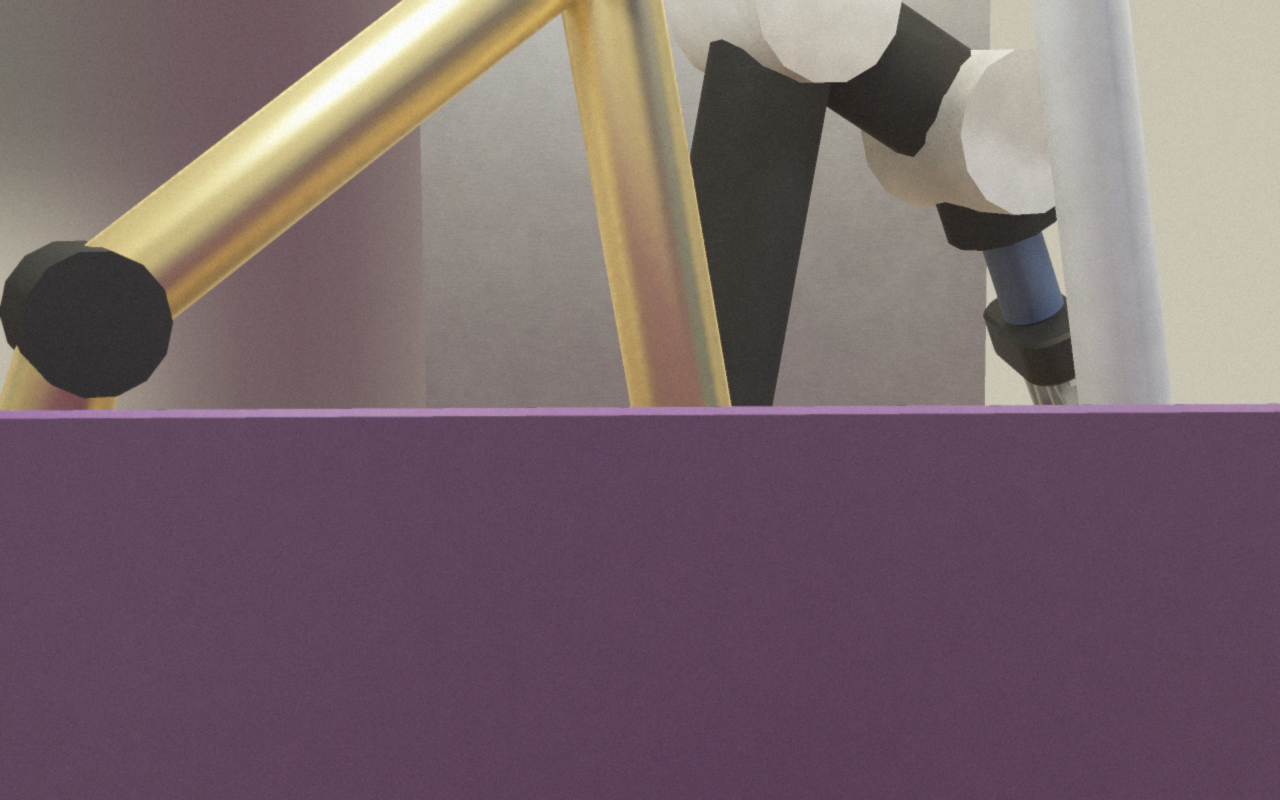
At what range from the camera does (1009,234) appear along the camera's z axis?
1.543 meters

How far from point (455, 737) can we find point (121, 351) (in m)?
0.323

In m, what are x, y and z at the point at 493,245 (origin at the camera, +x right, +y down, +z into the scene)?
(-0.160, -0.169, 2.518)

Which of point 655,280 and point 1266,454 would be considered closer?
point 1266,454

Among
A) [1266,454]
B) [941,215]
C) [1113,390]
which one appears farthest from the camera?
[941,215]

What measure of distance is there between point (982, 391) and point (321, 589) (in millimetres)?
1756

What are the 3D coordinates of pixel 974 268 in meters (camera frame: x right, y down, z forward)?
(0.365, -0.143, 2.514)

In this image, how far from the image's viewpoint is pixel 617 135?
1203 millimetres

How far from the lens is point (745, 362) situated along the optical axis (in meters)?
1.479

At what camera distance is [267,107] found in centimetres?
113.9

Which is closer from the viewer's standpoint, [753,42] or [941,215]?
[753,42]

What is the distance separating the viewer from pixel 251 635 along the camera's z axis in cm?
85.2

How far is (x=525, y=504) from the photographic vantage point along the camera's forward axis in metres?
0.844

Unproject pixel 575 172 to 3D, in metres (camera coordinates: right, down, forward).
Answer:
(-0.070, -0.247, 2.506)

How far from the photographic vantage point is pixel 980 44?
247.9 cm

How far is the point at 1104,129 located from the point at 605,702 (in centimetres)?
59.7

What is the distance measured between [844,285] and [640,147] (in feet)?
4.379

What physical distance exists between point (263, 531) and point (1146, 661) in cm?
32.8

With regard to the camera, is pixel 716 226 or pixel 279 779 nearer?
pixel 279 779

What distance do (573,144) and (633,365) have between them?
129.1 centimetres

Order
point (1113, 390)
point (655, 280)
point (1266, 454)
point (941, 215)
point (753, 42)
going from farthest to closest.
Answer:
1. point (941, 215)
2. point (753, 42)
3. point (1113, 390)
4. point (655, 280)
5. point (1266, 454)

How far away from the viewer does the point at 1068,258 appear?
134.8cm

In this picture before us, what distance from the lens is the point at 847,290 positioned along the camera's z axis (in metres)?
2.519
